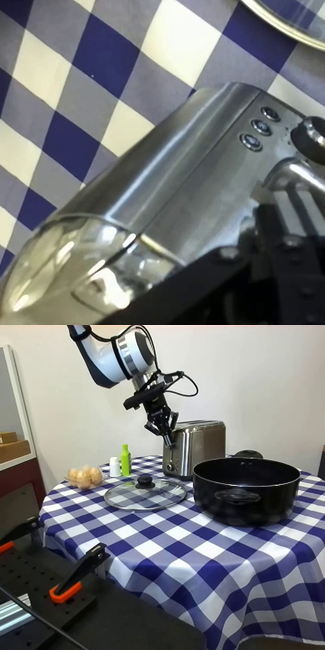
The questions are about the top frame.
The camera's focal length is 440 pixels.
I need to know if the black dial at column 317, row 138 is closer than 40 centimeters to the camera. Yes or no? yes
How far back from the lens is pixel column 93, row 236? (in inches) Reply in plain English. The distance between the lens and pixel column 93, row 236 is 6.4 inches.
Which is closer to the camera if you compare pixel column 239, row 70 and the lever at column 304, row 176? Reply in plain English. Of pixel column 239, row 70 and the lever at column 304, row 176, the shallower in depth is the lever at column 304, row 176.
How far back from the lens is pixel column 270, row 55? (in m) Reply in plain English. Along the camera's viewing axis, pixel column 270, row 55 is 0.270 meters out.
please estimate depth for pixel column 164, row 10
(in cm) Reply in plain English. The z-distance from the camera to pixel column 164, row 10 is 29.1 centimeters.
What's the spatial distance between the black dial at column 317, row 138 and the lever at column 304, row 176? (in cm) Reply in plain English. distance from the black dial at column 317, row 138 to the lever at column 304, row 176 is roughly 3.4 centimeters
